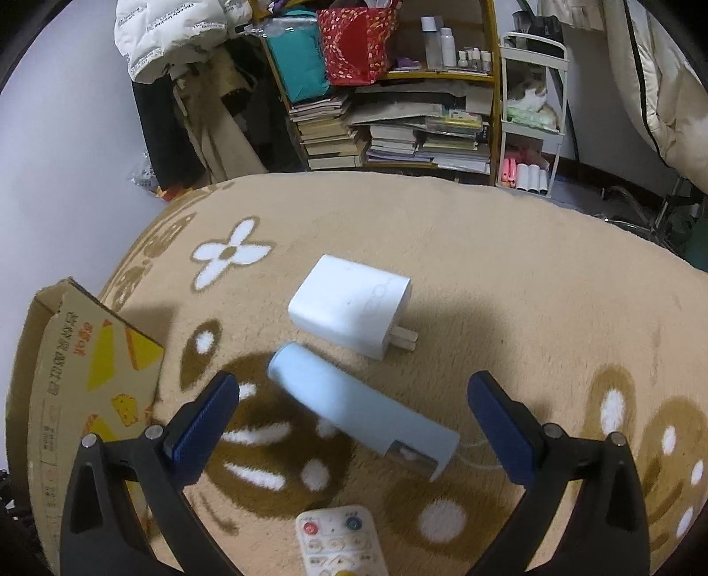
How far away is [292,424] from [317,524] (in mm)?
63

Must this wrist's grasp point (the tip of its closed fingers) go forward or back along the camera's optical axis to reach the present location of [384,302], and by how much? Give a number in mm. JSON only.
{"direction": "forward", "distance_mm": 27}

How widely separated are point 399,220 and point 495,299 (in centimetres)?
10.6

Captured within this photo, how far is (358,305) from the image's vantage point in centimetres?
15.7

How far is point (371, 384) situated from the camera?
15.1 centimetres

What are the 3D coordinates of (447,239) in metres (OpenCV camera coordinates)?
(0.074, -0.043, 0.203)

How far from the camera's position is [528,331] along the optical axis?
0.481 ft

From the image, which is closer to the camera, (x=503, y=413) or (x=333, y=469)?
(x=503, y=413)

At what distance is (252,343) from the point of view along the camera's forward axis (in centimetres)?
18.1

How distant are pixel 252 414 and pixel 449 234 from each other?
195 mm

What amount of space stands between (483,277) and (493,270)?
1.0 cm

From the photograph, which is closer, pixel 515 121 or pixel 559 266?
pixel 559 266

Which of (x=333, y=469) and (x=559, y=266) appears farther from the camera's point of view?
(x=559, y=266)

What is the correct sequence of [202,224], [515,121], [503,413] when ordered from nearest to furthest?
[503,413] < [202,224] < [515,121]

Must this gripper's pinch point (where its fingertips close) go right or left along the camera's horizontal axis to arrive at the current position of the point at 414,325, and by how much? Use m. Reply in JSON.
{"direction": "right", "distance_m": 0.037}

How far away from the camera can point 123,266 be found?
0.343 meters

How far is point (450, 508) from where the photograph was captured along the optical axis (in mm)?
102

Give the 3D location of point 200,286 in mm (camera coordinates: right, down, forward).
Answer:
(-144, -7, 227)

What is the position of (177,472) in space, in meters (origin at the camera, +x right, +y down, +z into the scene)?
(-0.050, 0.050, 0.052)

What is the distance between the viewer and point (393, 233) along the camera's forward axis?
21.7cm

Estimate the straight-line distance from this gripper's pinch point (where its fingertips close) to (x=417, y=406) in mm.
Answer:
44

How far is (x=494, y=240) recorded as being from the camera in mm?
194

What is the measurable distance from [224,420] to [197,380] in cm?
10.9

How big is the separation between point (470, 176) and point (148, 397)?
3.265 feet

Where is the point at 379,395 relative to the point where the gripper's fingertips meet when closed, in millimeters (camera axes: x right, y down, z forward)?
(12, 14, 1)

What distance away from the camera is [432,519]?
0.101 metres

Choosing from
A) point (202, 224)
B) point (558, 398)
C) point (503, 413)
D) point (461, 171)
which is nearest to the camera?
point (503, 413)
